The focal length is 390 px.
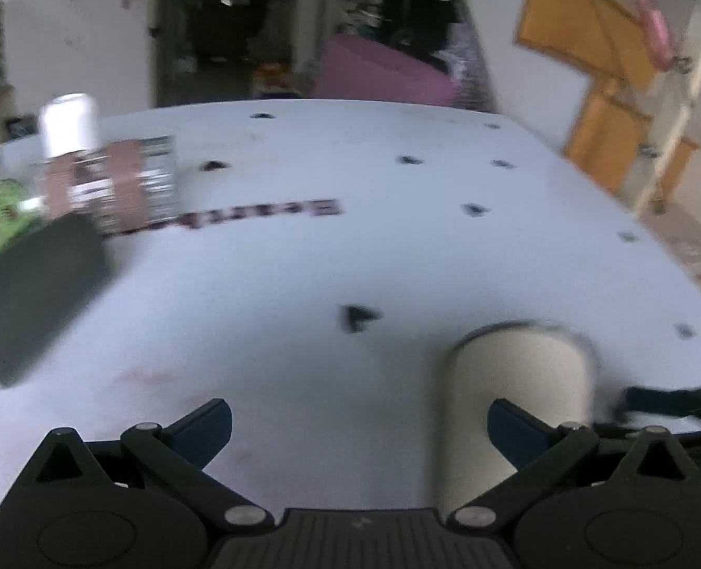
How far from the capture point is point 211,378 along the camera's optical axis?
0.20 m

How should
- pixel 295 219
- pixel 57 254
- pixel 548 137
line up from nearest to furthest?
1. pixel 57 254
2. pixel 295 219
3. pixel 548 137

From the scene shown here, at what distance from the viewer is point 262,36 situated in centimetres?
314.8

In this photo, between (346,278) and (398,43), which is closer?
(346,278)

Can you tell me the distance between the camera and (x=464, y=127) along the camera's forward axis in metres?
0.59

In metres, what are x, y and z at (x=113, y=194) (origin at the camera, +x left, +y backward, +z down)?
(0.170, -0.238, -0.067)

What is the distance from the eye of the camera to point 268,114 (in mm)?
504

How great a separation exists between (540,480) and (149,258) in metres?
0.28

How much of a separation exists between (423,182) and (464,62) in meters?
0.64

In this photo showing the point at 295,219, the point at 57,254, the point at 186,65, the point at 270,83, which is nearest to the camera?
the point at 57,254

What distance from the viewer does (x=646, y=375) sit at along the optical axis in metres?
0.25

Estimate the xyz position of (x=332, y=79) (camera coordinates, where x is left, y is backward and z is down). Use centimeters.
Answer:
(6.5, -119.1, -69.8)

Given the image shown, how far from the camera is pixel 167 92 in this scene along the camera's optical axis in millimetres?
2700

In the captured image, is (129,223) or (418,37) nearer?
(129,223)

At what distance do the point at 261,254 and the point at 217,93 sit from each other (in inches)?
117.98

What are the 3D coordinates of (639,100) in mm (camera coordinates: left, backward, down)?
(-533, -520, -359)

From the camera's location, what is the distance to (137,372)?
0.20 metres

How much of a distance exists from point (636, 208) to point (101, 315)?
719 millimetres

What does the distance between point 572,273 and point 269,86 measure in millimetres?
2602

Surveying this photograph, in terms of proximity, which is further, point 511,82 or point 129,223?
point 511,82

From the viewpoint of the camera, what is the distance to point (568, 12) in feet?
1.91

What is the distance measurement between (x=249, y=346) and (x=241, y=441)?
0.198ft

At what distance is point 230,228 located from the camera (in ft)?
0.99
